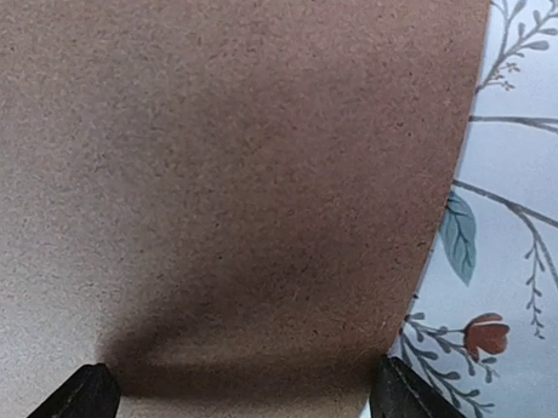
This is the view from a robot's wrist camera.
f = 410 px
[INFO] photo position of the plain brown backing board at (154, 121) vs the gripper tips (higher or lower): higher
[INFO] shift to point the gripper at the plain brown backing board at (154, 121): 0.02 metres to the left and 0.06 metres up
